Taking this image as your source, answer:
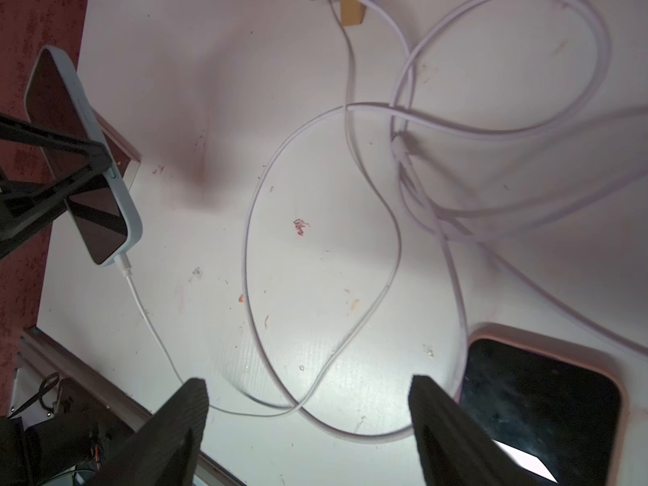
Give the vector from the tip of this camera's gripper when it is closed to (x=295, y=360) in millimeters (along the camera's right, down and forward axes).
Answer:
(-20, 48, 148)

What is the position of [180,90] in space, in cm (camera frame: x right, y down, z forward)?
(-18.8, -18.6, 34.2)

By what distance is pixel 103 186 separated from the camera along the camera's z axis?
18.7cm

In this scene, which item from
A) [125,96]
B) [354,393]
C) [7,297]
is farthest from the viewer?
[7,297]

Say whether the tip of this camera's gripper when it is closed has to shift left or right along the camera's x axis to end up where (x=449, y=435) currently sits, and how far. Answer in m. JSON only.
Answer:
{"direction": "right", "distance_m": 0.039}

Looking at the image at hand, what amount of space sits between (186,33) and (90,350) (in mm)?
449

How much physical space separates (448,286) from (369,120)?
0.137 m

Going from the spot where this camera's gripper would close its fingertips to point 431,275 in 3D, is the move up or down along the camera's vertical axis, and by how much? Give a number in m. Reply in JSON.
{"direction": "up", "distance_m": 0.028}

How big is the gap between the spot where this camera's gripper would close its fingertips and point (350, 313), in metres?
0.133

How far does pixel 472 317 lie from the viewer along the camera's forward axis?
0.632 ft

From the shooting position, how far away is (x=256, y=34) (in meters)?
0.292

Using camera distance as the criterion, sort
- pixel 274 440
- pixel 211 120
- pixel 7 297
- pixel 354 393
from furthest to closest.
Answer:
1. pixel 7 297
2. pixel 211 120
3. pixel 274 440
4. pixel 354 393

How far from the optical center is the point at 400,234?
0.214 m

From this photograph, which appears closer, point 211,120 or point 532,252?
point 532,252

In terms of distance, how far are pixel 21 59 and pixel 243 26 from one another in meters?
0.492

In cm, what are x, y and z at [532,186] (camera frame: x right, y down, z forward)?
(13.1, -3.4, 18.3)

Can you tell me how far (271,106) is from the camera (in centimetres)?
27.6

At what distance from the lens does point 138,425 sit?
32.2 cm

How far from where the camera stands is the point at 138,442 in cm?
6.4

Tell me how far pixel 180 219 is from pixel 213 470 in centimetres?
25.5

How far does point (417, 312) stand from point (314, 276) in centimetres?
8.8

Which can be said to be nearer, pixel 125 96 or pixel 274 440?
pixel 274 440

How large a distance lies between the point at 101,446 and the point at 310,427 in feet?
1.027

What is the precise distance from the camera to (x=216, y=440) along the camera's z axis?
0.275m

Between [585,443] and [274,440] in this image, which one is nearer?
[585,443]

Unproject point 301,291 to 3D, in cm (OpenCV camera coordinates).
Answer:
(-2.1, 4.1, 24.6)

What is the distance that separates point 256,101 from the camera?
0.936ft
